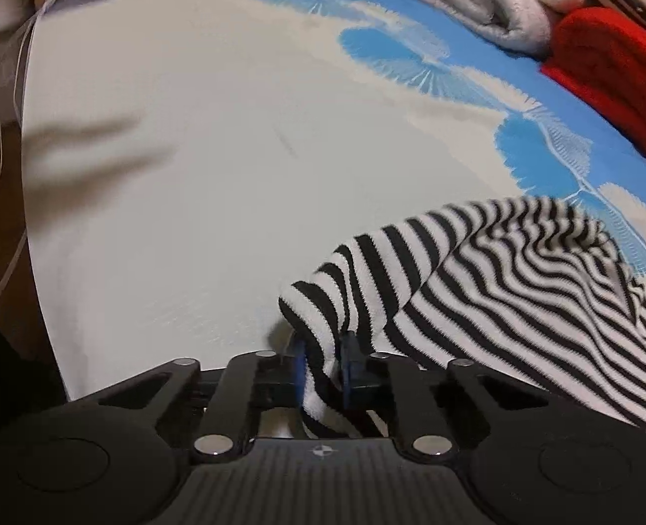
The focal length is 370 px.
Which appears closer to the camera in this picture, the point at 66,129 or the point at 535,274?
the point at 535,274

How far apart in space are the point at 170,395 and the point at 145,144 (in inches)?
10.55

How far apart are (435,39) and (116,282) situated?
2.303ft

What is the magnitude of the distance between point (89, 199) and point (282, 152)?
0.160 m

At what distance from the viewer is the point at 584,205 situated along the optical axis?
1.201 ft

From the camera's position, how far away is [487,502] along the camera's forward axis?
4.2 centimetres

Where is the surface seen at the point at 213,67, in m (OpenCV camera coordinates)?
(-0.128, -0.226, 0.377)

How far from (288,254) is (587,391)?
0.660ft

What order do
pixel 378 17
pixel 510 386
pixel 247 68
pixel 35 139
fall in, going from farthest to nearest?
pixel 378 17, pixel 247 68, pixel 35 139, pixel 510 386

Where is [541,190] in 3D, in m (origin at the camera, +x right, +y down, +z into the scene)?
(0.241, -0.078, 0.356)

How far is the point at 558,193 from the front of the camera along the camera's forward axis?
36.4 cm

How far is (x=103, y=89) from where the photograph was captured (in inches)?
12.66

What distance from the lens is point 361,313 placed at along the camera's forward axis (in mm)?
159

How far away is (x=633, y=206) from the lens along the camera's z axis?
16.17 inches

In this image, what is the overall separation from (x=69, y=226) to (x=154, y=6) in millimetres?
536

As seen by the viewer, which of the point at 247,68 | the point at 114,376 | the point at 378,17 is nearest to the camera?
the point at 114,376

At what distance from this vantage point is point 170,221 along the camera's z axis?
0.235m

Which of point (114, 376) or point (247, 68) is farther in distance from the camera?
point (247, 68)

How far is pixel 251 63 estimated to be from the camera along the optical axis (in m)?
0.396

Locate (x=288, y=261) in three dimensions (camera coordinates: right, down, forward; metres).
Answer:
(-0.022, -0.001, 0.235)

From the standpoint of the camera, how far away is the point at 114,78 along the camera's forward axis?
1.112 ft

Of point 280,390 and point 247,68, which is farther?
point 247,68

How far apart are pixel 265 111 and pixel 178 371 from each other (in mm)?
304
